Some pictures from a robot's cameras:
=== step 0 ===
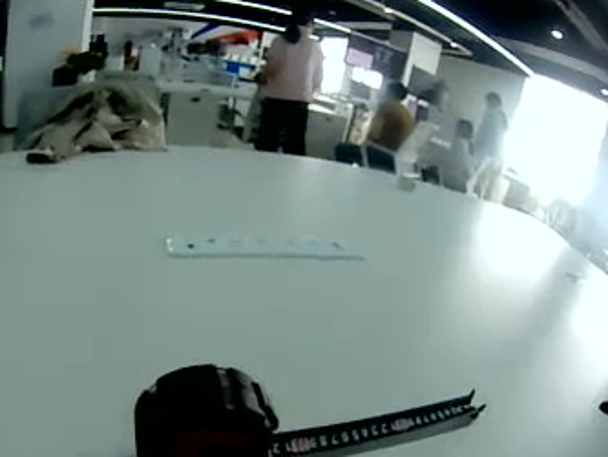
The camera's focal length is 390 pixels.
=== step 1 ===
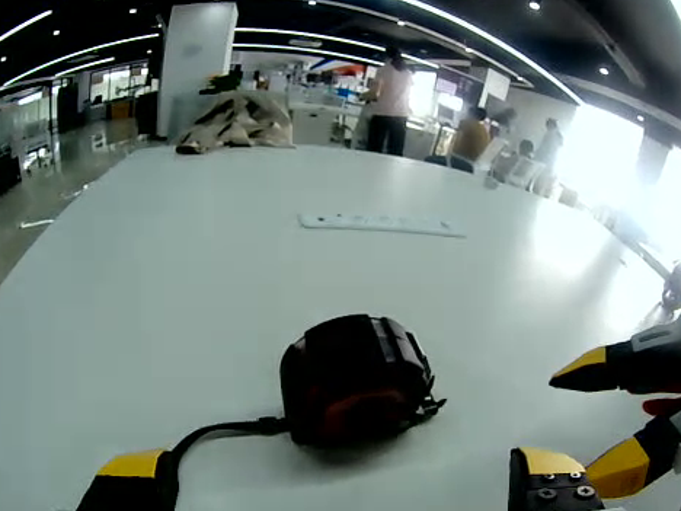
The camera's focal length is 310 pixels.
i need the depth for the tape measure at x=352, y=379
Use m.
0.138
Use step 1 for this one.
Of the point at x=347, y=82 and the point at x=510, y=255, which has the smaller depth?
point at x=510, y=255
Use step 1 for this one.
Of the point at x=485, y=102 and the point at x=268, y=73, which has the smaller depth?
point at x=485, y=102
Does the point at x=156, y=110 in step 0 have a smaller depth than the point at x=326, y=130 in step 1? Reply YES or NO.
YES
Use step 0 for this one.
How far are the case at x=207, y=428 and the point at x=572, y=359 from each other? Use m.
0.641
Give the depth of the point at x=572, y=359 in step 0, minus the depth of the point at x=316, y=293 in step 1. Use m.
0.220
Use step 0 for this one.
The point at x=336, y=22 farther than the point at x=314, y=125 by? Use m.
3.407
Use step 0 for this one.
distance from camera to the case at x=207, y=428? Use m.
0.177
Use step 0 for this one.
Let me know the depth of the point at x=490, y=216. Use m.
1.283
